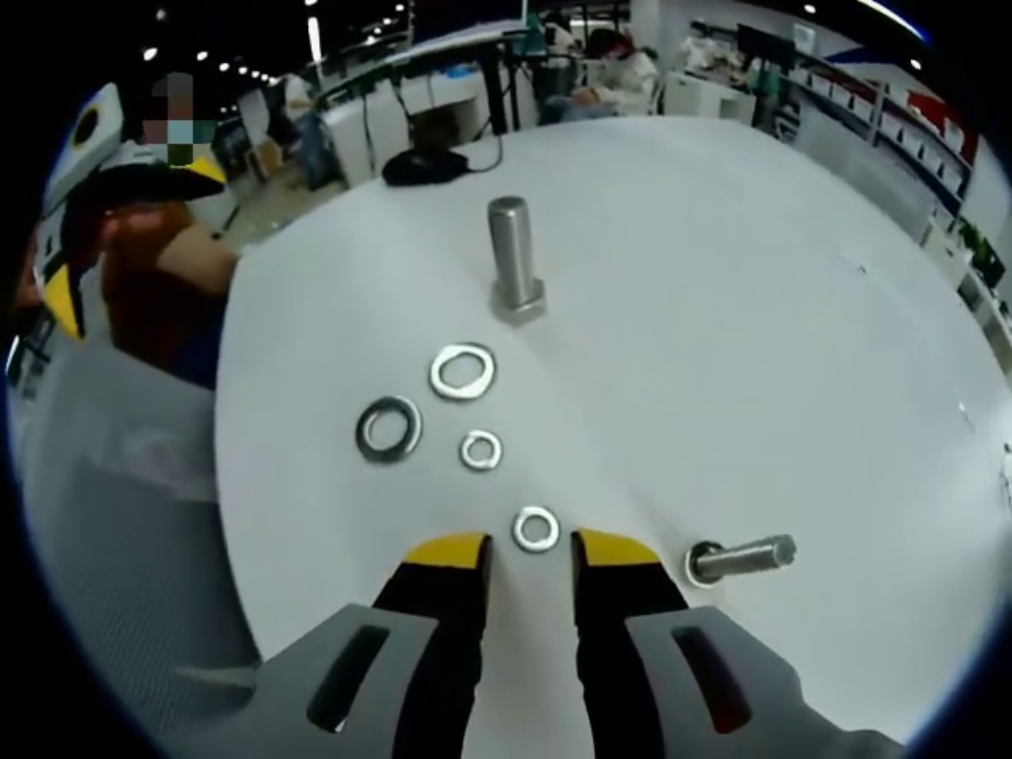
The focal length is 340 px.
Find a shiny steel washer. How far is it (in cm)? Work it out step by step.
Position in the image: (476, 388)
Endpoints: (430, 371), (494, 371)
Size in the image = 494 - 430 = 64 px
Physical size ~ 3.4 cm
Distance from the camera = focal length * physical size / size in the image = 340 * 3.4 / 64 = 18.1 cm
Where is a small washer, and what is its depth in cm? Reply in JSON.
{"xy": [532, 513], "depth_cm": 13.0}
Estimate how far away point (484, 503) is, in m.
0.134
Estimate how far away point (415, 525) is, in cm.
13.1
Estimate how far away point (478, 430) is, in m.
0.153
